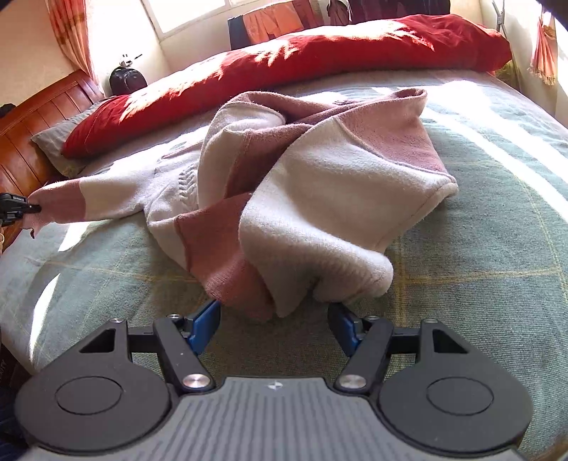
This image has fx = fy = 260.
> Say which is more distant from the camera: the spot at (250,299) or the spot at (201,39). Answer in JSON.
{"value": "spot at (201,39)"}
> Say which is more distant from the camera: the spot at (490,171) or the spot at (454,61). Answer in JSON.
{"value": "spot at (454,61)"}
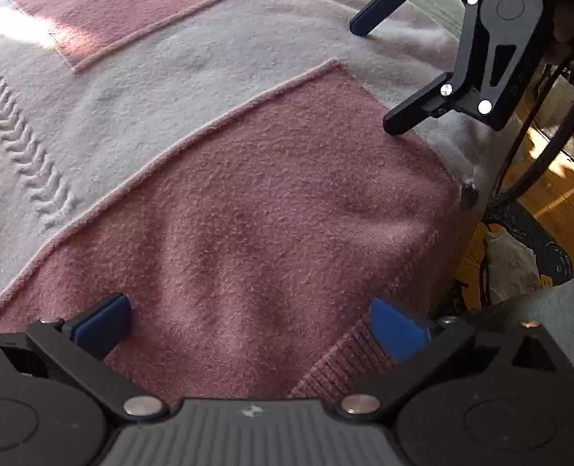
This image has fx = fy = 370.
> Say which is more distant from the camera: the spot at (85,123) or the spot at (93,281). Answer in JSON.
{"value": "spot at (85,123)"}
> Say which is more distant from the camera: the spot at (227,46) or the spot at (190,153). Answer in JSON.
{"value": "spot at (227,46)"}
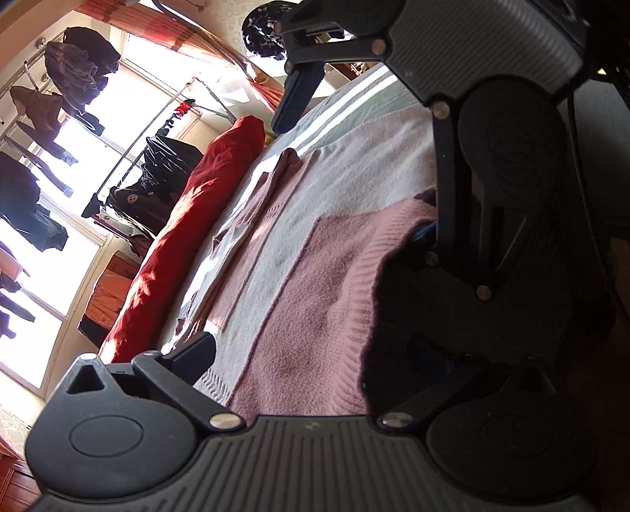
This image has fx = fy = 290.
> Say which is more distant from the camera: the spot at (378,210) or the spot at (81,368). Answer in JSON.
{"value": "spot at (378,210)"}
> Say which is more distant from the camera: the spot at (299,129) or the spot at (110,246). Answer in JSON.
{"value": "spot at (110,246)"}
